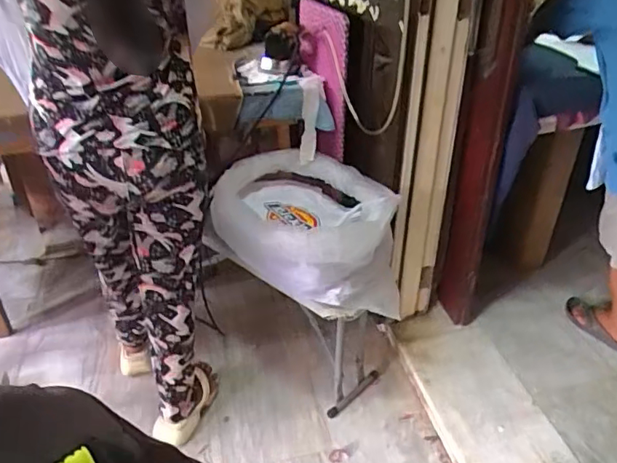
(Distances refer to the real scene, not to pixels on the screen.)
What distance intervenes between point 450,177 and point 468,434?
28.85 inches

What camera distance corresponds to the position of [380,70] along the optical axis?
1820 mm

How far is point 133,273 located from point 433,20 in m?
1.02

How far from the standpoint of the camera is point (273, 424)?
1.54 meters

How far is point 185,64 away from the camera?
1.15 meters

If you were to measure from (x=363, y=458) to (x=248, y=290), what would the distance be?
700 millimetres

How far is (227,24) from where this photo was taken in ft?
5.82

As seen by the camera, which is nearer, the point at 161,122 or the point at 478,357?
the point at 161,122

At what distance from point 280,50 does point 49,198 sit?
1161mm

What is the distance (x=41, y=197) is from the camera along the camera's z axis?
2.19 metres

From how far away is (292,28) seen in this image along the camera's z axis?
149.3cm

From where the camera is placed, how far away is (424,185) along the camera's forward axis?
1.63 m

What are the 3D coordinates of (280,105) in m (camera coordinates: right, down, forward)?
(-0.082, -0.367, 1.602)

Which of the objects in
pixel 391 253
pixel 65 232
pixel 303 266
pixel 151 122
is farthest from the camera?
pixel 65 232

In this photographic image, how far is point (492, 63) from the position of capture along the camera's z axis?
4.885ft

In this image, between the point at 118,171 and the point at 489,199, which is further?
the point at 489,199

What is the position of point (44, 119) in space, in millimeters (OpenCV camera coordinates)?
(-517, -219, 1079)

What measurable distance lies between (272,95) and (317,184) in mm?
290

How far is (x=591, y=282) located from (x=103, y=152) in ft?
5.45

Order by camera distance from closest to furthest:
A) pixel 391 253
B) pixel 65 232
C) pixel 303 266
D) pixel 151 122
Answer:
pixel 151 122, pixel 303 266, pixel 391 253, pixel 65 232

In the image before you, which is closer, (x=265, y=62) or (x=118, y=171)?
(x=118, y=171)

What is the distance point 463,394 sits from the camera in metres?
1.59

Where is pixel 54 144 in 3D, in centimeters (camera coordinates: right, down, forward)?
(-50.4, -17.3, 109.5)
